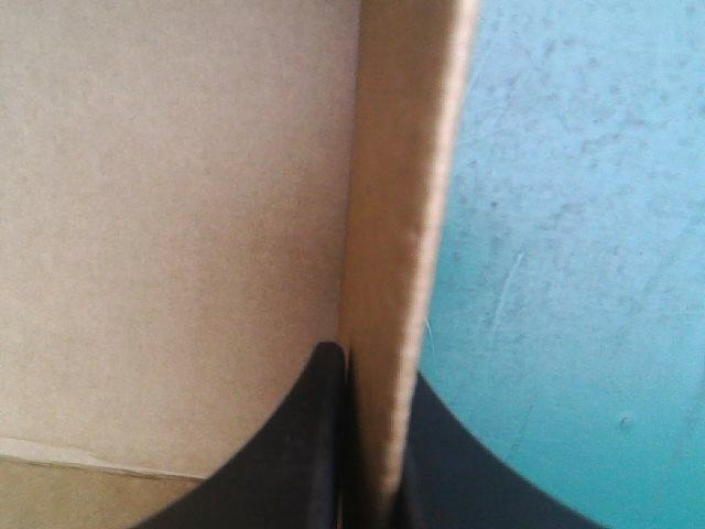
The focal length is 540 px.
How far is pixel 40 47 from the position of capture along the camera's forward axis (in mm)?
164

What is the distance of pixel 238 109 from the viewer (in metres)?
0.17

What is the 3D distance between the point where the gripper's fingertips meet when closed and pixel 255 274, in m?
0.07

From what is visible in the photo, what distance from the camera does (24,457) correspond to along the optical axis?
19.1cm

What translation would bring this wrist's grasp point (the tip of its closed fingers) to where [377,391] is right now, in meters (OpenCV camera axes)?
(0.003, -0.008, -0.035)

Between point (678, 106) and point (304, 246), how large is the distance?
0.12 metres

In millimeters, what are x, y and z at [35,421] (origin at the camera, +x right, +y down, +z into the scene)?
(-108, 63, 188)

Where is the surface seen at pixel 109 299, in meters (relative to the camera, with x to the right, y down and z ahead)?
(-0.079, 0.020, 0.179)

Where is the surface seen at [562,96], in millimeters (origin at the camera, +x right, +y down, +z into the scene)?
(63, -42, 164)

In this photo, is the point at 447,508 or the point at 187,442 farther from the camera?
the point at 187,442

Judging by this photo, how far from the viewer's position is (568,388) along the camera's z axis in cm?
18.2

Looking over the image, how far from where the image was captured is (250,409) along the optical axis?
186 mm

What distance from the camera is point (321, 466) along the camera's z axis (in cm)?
7.4

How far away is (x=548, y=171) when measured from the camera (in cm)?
16.8

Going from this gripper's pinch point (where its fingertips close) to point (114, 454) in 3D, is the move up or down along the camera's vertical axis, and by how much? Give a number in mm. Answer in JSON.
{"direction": "down", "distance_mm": 43}

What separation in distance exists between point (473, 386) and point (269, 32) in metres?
0.13

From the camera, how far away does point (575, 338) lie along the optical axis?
0.585 feet

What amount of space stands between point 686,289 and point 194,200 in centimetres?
15.8

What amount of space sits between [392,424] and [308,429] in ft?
0.04

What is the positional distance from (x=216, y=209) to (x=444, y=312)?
0.08m

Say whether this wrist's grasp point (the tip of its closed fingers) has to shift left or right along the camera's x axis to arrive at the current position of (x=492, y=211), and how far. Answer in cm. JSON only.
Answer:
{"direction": "right", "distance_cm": 4.3}

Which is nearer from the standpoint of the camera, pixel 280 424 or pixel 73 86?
pixel 280 424

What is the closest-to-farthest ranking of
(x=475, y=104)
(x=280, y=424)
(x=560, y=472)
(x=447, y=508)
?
(x=447, y=508) → (x=280, y=424) → (x=475, y=104) → (x=560, y=472)

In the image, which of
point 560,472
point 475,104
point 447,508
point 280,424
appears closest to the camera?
point 447,508

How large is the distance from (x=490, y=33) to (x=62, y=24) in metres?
0.13

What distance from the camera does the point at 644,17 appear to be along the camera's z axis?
15.9 centimetres

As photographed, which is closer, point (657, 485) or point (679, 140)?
point (679, 140)
